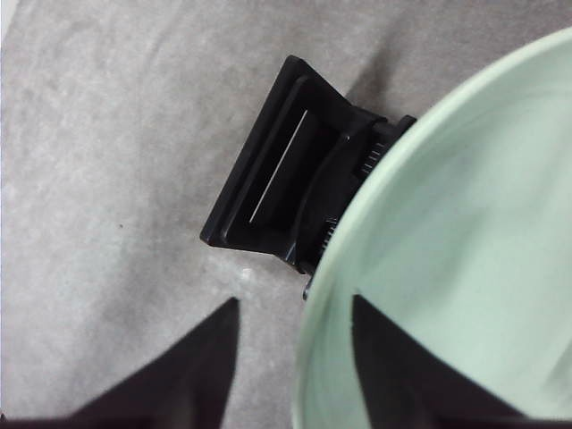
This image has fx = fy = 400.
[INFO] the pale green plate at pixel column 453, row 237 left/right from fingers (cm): right 5.3
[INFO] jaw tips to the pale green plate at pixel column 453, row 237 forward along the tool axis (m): 0.020
